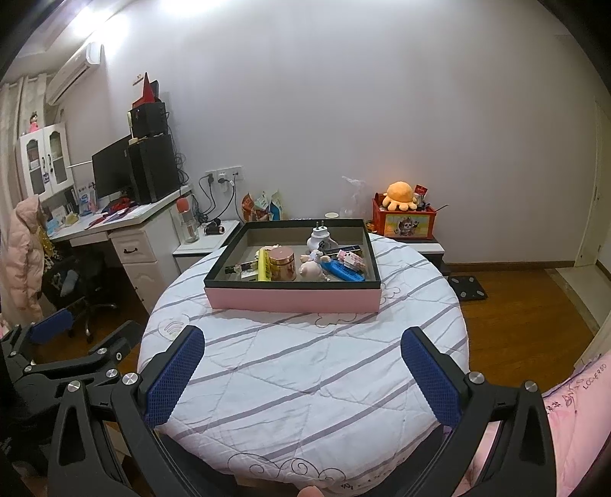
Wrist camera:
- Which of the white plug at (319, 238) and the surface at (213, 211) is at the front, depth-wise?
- The white plug at (319, 238)
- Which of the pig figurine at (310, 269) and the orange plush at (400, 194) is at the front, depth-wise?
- The pig figurine
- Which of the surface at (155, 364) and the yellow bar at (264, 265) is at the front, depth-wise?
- The surface at (155, 364)
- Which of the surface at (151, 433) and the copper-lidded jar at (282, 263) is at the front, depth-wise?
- The surface at (151, 433)
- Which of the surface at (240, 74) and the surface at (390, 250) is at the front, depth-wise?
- The surface at (390, 250)
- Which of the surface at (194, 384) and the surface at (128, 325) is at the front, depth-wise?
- The surface at (128, 325)
